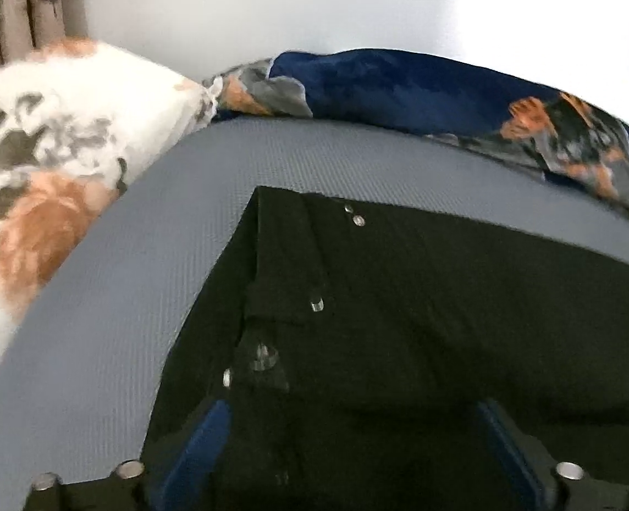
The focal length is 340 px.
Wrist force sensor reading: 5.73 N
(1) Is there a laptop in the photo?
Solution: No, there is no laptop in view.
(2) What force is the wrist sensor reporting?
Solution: The wrist sensor is reporting 5.73 N.
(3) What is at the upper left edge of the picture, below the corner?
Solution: White fabric with a floral print
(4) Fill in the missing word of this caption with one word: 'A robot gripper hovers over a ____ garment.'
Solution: Black
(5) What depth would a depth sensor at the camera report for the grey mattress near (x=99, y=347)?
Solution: 217 mm
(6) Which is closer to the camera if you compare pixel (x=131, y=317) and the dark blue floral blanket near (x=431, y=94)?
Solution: pixel (x=131, y=317)
